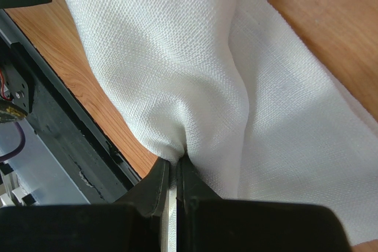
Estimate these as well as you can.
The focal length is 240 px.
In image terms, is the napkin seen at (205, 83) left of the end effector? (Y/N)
N
